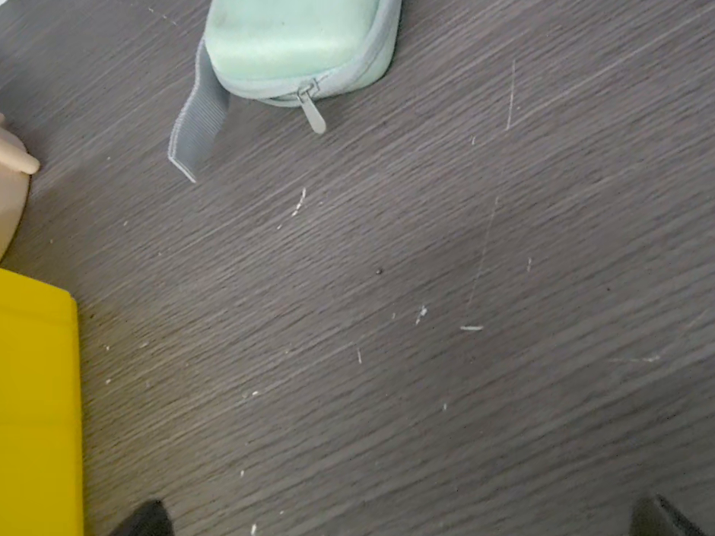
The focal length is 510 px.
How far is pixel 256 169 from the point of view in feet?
0.737

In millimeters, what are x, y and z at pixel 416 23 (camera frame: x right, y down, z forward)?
(25, -96, 205)

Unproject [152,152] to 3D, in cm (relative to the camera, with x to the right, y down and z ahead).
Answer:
(-10.2, -5.5, 26.5)

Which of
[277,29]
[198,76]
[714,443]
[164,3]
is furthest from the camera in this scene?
[164,3]

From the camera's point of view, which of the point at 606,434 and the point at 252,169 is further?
the point at 252,169

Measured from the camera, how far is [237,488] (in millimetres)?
185

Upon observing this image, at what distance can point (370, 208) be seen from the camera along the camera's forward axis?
18.9 cm

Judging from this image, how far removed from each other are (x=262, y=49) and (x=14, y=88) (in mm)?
277

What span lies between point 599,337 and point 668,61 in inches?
3.41

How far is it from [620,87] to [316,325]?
128 mm

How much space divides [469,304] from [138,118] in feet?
0.697

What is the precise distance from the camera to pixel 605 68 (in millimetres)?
160

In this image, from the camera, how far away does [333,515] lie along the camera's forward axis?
165mm

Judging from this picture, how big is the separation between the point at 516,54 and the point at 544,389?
11.1cm

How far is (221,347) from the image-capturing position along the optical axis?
0.205m

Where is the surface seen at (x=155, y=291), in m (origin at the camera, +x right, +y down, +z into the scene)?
(-0.086, 0.008, 0.232)

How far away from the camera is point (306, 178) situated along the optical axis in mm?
209

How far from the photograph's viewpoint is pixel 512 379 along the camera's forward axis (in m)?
0.148

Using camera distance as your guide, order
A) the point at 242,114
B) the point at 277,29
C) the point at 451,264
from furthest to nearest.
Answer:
the point at 242,114 → the point at 277,29 → the point at 451,264

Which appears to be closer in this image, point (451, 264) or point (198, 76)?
point (451, 264)

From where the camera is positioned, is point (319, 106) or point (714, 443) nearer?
point (714, 443)

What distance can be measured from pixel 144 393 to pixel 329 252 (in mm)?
94

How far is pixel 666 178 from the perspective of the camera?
141 mm
